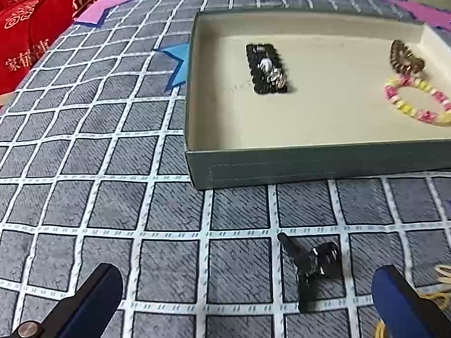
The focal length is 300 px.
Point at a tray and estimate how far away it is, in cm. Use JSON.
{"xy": [335, 125], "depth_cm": 21.5}
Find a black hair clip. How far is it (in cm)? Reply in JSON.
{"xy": [316, 263], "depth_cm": 14.7}
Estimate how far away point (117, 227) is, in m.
0.168
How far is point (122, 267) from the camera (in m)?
0.153
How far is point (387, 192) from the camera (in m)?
0.183
